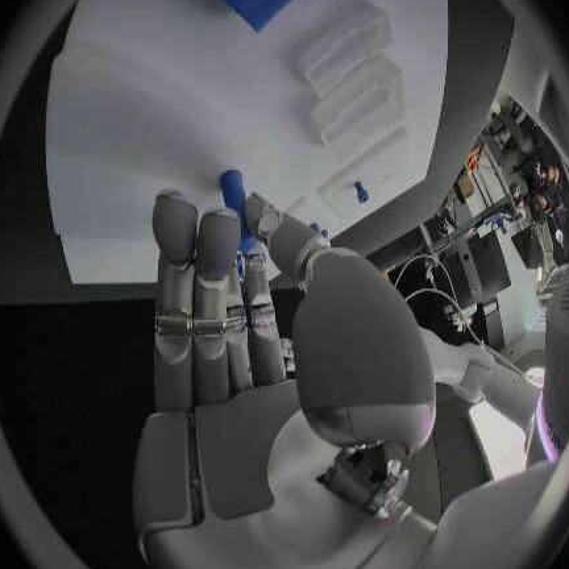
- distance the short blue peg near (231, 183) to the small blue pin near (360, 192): 5.6 inches.
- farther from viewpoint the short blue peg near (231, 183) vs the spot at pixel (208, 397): The short blue peg near (231, 183).
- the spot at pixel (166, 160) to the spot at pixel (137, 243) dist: 3.6 inches.
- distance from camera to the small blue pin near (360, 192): 7.1 inches.
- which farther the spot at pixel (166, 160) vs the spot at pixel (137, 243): The spot at pixel (137, 243).
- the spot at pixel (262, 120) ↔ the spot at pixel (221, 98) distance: 1.2 inches.
